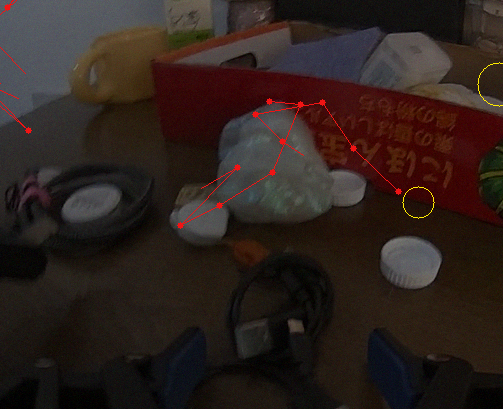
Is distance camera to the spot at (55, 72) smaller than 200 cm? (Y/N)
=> Y
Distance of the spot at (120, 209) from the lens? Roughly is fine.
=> The depth is 26 cm.
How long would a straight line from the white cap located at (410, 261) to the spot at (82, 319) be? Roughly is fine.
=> About 16 cm.
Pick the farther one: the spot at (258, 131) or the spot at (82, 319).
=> The spot at (258, 131) is further.
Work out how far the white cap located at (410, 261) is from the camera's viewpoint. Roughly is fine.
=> Its depth is about 20 cm.
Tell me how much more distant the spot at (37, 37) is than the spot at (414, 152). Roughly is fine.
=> 86 cm.
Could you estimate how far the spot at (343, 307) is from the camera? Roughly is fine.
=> Roughly 19 cm from the viewpoint.
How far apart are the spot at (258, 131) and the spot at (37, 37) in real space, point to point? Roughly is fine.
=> The distance is about 120 cm.
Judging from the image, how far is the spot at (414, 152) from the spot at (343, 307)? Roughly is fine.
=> Looks like 11 cm.
